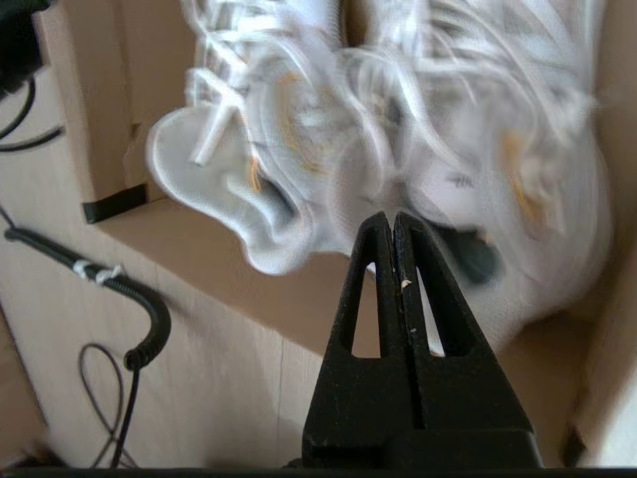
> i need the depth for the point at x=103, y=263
About 59.7 centimeters.
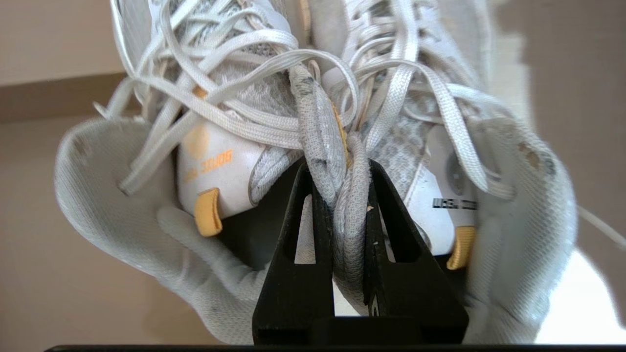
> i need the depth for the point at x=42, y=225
About 32.3 centimeters.
